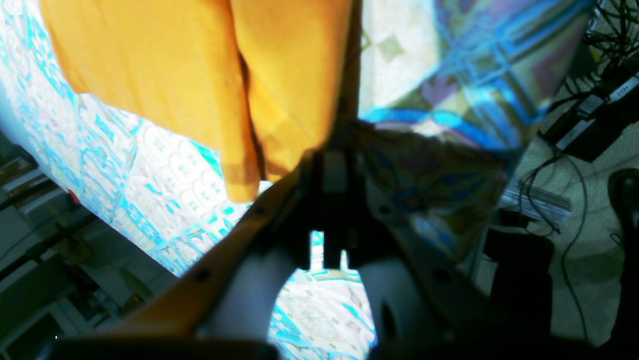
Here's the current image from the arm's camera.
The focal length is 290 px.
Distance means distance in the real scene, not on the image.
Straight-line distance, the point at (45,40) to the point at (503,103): 38 centimetres.
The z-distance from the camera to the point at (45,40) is 27 centimetres.
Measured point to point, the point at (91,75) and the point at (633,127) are 94 centimetres apart.
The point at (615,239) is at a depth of 71 centimetres.
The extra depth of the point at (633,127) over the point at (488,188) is 48 centimetres.
